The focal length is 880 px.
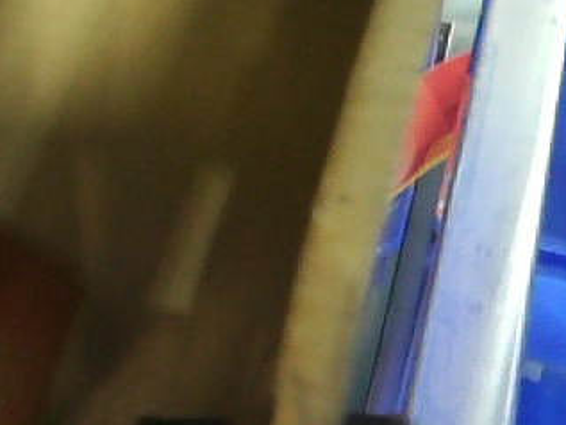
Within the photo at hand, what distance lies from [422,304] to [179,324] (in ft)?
0.359

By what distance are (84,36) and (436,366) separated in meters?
0.162

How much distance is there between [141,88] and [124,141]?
1.8 centimetres

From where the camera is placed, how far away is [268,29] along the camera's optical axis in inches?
10.61

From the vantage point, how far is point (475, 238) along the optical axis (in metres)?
0.341

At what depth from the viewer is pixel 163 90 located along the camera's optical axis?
0.262 meters

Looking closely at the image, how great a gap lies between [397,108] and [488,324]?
273 millimetres

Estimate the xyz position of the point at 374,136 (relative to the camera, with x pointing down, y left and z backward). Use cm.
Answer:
(-0.7, -0.8, -8.2)

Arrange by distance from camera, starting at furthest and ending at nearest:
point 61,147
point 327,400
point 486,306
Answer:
point 486,306
point 61,147
point 327,400

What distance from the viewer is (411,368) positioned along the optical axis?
293 millimetres

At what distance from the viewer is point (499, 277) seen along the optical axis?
0.350 metres

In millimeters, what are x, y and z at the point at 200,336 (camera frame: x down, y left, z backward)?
(32, 21, -225)

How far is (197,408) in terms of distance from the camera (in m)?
0.215

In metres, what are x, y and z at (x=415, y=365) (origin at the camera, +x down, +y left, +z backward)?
(0.051, -0.044, -0.293)

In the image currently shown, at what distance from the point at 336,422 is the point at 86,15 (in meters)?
0.216

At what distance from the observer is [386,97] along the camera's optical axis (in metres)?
0.083

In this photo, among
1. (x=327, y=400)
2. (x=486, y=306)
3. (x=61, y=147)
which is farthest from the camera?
(x=486, y=306)

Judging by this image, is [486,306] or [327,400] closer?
[327,400]

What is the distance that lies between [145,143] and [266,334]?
7.0 cm

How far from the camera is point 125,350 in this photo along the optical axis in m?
0.223

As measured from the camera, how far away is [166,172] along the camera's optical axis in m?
0.252

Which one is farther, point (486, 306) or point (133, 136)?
point (486, 306)
